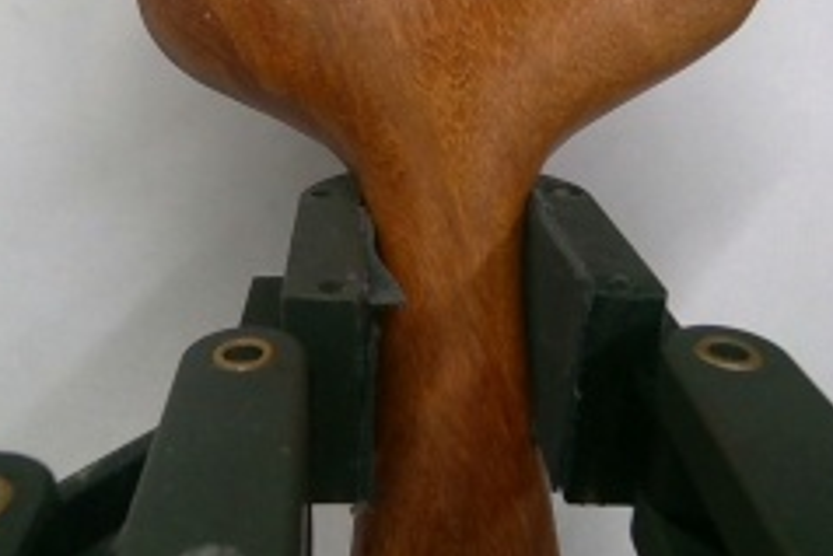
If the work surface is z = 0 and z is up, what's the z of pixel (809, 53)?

0 mm

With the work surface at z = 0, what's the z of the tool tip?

31 mm

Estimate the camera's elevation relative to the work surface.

128 mm

